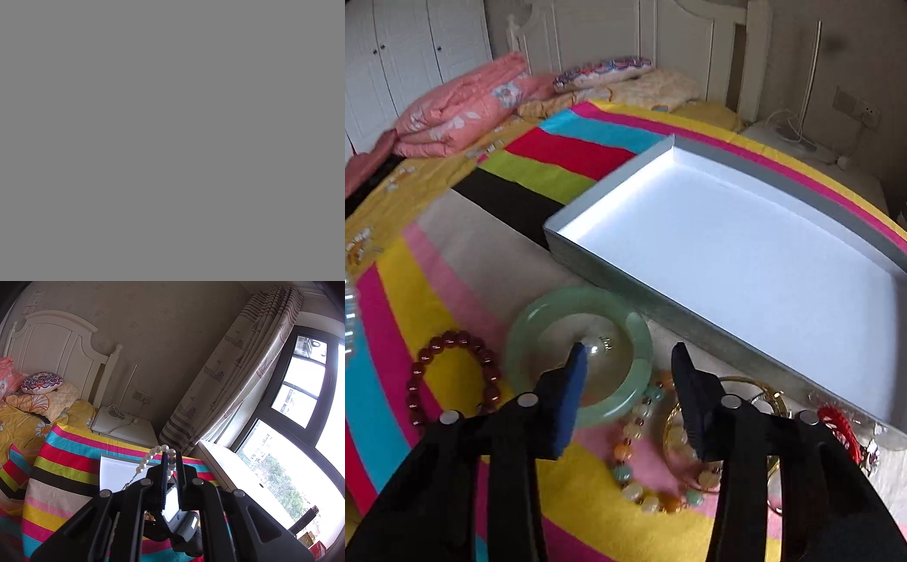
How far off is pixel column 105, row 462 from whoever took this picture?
41.6 centimeters.
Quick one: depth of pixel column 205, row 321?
97.6 centimeters.
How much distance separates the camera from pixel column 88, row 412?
88.5 centimeters.
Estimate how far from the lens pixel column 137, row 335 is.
91.9 centimeters.
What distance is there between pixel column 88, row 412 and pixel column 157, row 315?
99.6 centimeters.
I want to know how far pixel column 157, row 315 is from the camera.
87.2 centimeters.
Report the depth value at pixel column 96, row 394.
100.0 centimeters.
